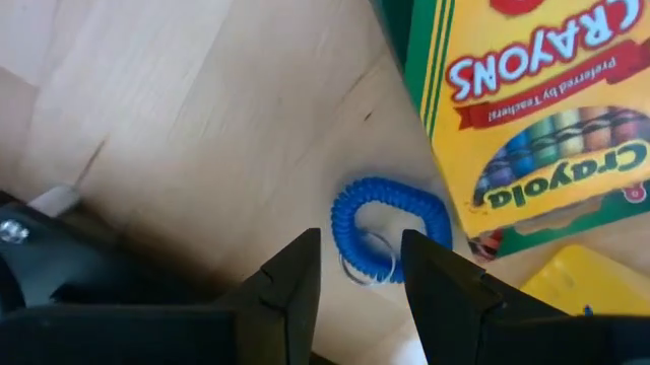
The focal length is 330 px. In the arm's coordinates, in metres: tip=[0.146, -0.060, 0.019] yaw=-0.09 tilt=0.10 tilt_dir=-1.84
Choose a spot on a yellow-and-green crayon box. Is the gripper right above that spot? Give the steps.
Yellow-and-green crayon box: pixel (537, 112)
Where the gripper would land: (354, 211)
Gap right in the image ≈ 0.056 m
Gap up in the image ≈ 0.040 m
Image right, in the arm's axes = (cos(yaw), sin(yaw)) = (cos(-0.09), sin(-0.09)) = (0.996, -0.090)
Image up, in the arm's axes = (-sin(yaw), cos(yaw)) = (0.090, 0.996)
Move = gap right × image right + gap up × image up = 0.056 × (0.996, -0.090) + 0.040 × (0.090, 0.996) = (0.059, 0.035) m
Goal = tip + move = (0.146, -0.060) + (0.059, 0.035) = (0.205, -0.025) m
Length of the move = √(0.059² + 0.035²) = 0.069 m
Lined up (within 0.02 m)? 0.069 ≥ 0.02, so no
